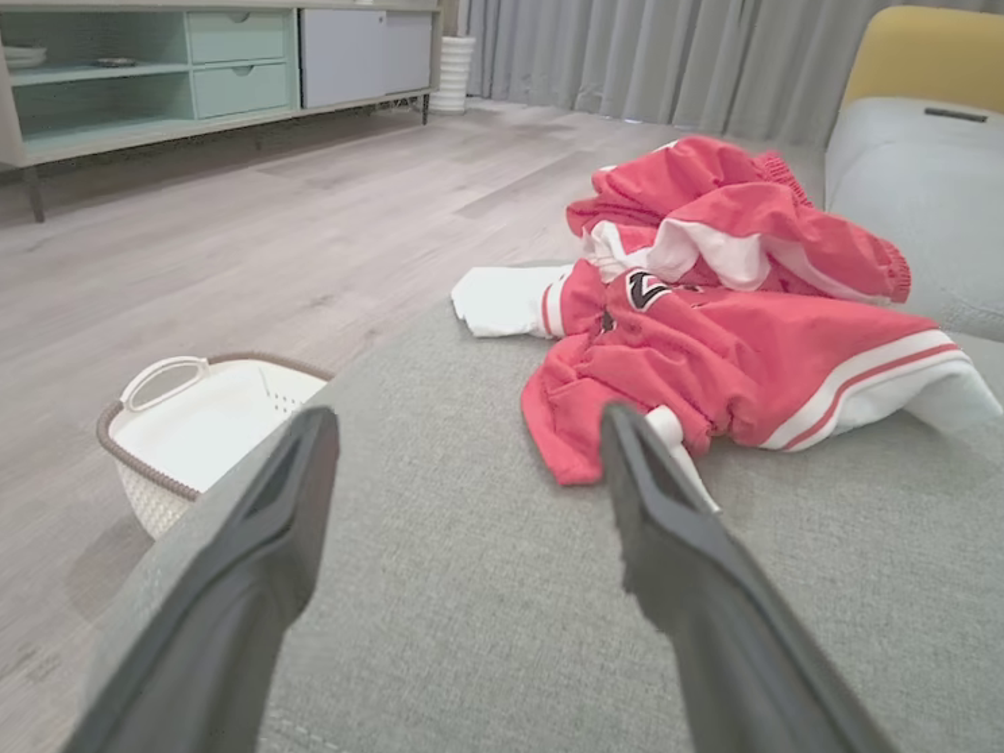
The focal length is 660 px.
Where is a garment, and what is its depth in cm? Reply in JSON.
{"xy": [736, 340], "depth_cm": 31.5}
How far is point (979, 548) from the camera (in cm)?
27.3
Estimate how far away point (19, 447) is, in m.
0.890
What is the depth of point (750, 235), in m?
0.352
